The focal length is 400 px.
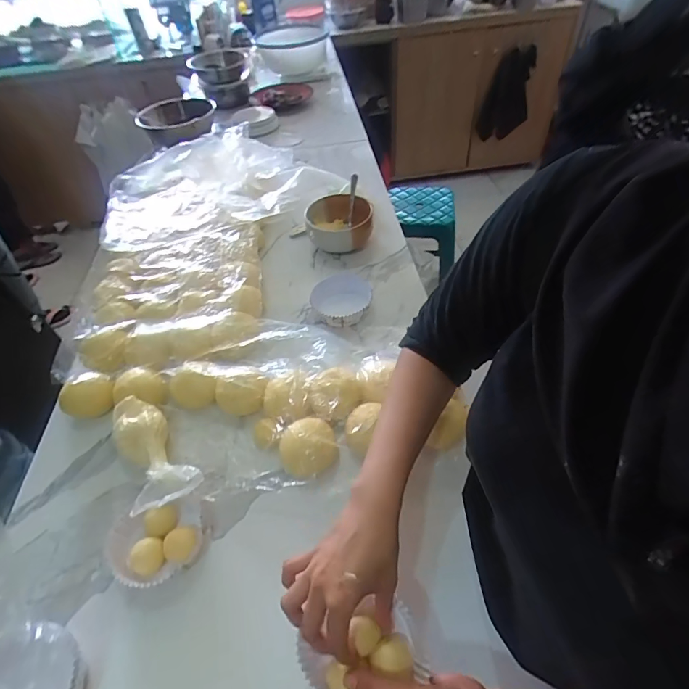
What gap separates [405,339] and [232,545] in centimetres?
30.8

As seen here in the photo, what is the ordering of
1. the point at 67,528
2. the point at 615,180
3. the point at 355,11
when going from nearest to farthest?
the point at 615,180, the point at 67,528, the point at 355,11

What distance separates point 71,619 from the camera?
1.383 ft

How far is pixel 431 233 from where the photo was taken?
1.442 m

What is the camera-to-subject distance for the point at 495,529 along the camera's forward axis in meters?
0.399

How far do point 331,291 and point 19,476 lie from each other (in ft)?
4.077

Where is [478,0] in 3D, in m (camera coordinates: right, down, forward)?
(0.555, -1.427, 1.678)

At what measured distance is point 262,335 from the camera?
0.606 m

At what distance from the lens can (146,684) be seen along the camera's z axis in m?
0.390

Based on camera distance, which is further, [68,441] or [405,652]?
[68,441]

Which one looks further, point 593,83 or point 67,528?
point 593,83

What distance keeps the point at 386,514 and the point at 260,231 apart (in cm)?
62.0

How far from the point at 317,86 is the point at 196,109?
423 mm

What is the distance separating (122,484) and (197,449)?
0.098 metres

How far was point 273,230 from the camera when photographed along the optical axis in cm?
83.4

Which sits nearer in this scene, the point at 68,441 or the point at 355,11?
the point at 68,441

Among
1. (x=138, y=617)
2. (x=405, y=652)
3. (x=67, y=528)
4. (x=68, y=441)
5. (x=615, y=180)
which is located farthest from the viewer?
(x=68, y=441)

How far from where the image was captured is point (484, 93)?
188.9 cm

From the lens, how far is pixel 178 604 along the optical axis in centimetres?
43.4

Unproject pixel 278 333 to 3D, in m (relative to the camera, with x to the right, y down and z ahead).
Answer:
(-0.099, -0.016, 0.604)

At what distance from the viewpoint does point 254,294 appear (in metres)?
0.673

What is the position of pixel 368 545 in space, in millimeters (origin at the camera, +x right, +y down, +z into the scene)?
(20, 165, 332)

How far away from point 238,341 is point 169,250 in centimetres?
27.6
